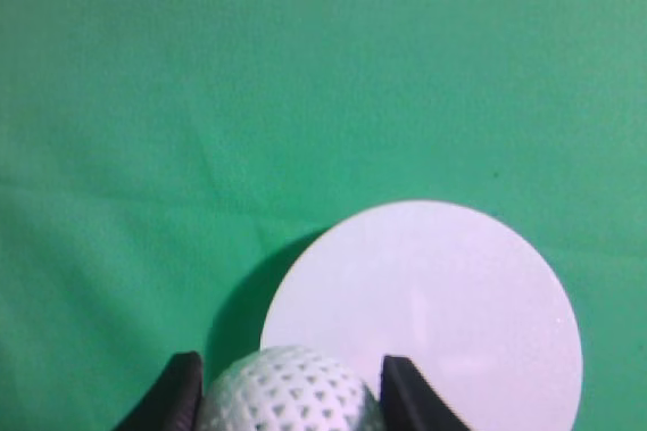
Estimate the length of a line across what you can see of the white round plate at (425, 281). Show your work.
Actual size: about 11.1 cm
Edges: (308, 249), (580, 382)
Size in the image = sqrt((580 - 308)^2 + (382 - 249)^2) = 303 px
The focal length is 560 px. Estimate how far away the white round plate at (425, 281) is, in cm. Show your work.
Distance from the camera = focal length * actual size / size in the image = 560 * 11.1 / 303 = 20.5 cm
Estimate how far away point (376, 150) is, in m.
0.23
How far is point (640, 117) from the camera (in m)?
0.22
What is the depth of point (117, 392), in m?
0.22
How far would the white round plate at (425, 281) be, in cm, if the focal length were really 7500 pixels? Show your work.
Distance from the camera = focal length * actual size / size in the image = 7500 * 11.1 / 303 = 274.8 cm
